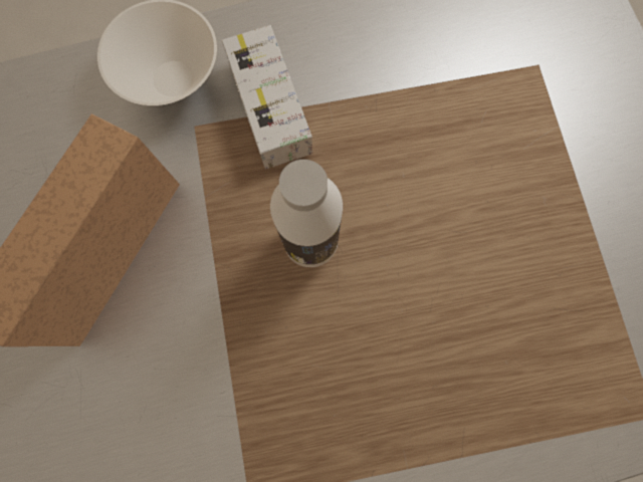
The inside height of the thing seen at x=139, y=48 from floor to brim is 4.7 cm.
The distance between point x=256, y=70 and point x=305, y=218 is 20.5 cm.
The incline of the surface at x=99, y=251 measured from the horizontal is 90 degrees.
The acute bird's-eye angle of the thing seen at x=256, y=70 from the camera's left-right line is 71 degrees.
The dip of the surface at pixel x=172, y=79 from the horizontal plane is 0 degrees.
